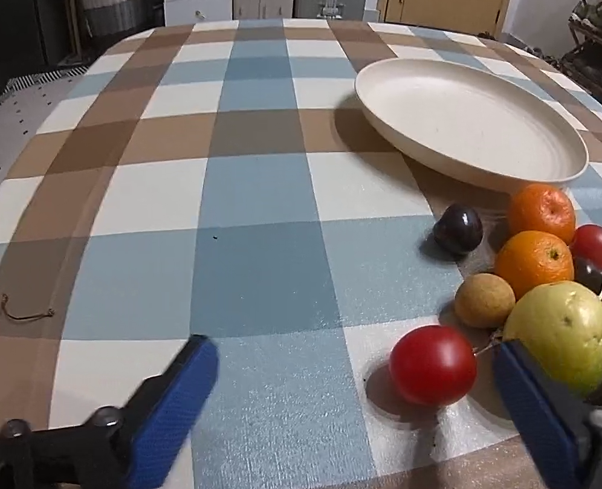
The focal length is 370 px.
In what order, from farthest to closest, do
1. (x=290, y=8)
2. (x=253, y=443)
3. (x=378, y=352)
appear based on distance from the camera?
(x=290, y=8), (x=378, y=352), (x=253, y=443)

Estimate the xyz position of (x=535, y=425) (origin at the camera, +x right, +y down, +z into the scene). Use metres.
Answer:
(0.056, 0.046, 0.070)

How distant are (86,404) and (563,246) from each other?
8.80 inches

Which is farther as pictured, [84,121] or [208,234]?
[84,121]

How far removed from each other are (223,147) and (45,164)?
0.147 m

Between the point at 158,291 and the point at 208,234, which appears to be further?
the point at 208,234

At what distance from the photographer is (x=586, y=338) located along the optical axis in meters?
0.097

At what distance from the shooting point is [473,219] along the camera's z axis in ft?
0.562

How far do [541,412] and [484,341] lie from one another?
0.277ft

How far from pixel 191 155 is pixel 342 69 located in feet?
0.642

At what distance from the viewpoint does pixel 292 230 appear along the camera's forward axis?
19.2 centimetres

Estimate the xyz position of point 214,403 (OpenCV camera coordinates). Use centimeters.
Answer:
(-3.4, 6.0, 13.1)

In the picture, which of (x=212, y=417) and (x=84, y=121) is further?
(x=84, y=121)

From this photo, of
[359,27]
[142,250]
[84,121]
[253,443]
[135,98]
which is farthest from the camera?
[359,27]

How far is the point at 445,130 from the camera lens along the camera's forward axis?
0.265 m

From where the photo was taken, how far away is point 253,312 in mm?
159

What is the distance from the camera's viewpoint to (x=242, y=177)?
0.220 meters

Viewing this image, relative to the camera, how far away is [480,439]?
11.8cm

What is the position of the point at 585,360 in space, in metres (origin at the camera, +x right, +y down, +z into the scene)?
(0.096, 0.041, 0.096)

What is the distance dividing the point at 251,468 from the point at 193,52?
0.409 meters

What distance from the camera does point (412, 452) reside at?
0.385ft

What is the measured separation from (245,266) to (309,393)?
6.8 centimetres

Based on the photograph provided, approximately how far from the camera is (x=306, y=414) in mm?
129
